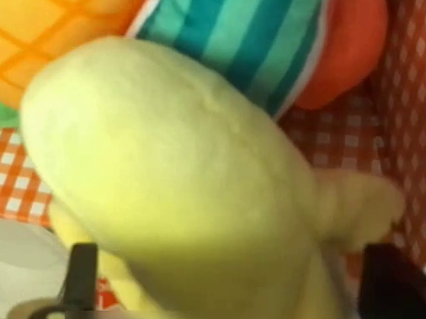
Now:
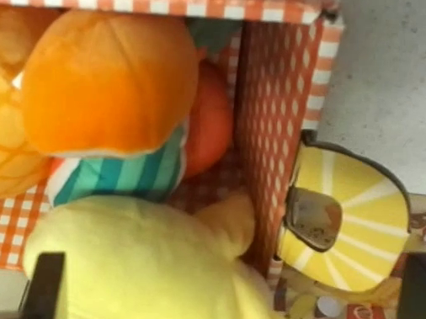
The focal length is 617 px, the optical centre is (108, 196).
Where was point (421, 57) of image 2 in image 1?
out of view
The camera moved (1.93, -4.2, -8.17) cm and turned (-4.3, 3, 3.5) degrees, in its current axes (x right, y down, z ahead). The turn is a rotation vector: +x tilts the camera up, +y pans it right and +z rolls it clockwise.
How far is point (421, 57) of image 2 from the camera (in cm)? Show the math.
Same point in image 1: out of view, so can't triangulate
Depth ≈ 28.6 cm
